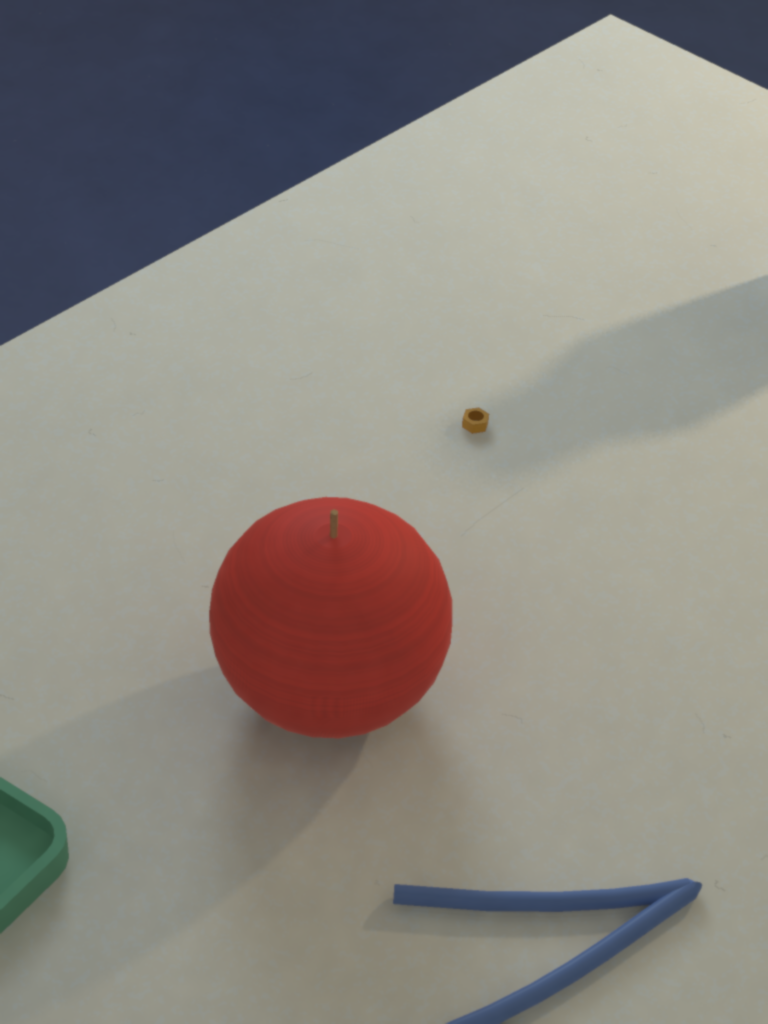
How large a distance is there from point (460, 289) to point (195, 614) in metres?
0.221

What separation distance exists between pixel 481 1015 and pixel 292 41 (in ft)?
5.786

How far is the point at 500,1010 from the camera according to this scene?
607mm

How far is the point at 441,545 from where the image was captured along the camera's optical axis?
2.495 feet

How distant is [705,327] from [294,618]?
29.8 cm

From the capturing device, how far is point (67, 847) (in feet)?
2.116

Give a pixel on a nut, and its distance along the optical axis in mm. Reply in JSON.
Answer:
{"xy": [476, 424], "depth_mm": 804}

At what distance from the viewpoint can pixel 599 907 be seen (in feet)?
2.097

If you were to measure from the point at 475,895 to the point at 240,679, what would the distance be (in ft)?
0.334

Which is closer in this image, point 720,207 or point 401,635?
point 401,635

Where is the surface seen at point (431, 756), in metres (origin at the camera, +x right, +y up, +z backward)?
(0.016, -0.082, -0.686)

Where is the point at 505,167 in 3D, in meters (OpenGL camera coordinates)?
(0.056, 0.159, -0.946)

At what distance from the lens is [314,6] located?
2.292 metres

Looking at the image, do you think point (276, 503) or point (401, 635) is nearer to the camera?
point (401, 635)

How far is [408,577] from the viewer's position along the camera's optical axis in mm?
652

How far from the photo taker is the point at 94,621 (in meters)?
0.725

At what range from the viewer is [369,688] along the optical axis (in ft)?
2.125
